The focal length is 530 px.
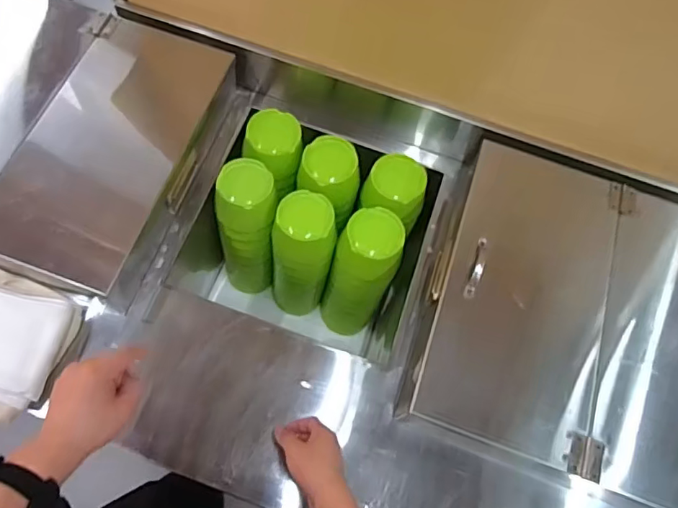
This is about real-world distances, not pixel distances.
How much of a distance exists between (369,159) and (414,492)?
511mm

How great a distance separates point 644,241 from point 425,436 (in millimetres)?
1159

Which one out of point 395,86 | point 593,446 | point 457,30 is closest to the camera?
point 593,446

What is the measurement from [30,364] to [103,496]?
0.234 meters

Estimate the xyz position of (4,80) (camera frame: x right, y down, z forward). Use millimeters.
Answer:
(-1180, -613, 1788)

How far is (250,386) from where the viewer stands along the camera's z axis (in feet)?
2.368

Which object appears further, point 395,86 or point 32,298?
point 395,86

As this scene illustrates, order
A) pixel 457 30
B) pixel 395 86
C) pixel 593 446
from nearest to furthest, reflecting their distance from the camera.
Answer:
pixel 593 446 < pixel 457 30 < pixel 395 86

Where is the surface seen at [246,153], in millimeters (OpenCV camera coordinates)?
(-159, -173, 900)

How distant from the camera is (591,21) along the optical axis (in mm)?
707

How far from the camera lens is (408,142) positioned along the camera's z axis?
1.058 metres

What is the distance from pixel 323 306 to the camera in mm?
1125

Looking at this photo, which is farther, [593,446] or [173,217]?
[173,217]

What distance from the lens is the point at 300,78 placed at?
962 millimetres

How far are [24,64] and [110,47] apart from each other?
3.973 ft

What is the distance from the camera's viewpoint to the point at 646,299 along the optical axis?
1794 millimetres

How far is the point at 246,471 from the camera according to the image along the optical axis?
70.9cm

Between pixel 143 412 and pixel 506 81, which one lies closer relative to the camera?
pixel 143 412

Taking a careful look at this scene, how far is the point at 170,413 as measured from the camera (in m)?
0.683

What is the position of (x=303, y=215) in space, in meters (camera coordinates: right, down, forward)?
(-0.057, -0.061, 0.838)

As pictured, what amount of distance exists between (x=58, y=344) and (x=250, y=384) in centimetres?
26.6

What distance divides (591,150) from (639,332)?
1242mm

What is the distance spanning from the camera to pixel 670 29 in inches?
26.36
